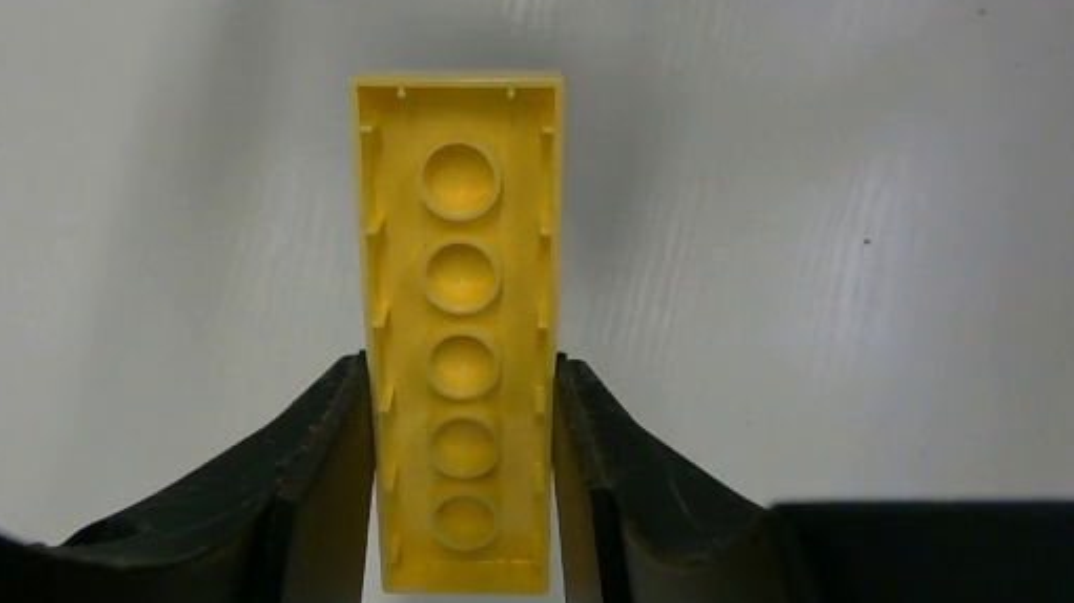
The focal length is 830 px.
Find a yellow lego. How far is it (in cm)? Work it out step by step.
Pixel: (459, 152)
Edge pixels: (368, 334), (553, 334)
Span in pixels = 553 - 368 = 185 px
Actual span ~ 2.9 cm
Depth = focal length * actual span / span in pixels = 830 * 2.9 / 185 = 13.0 cm
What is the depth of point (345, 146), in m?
0.297
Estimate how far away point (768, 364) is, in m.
0.288
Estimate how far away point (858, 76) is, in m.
0.299
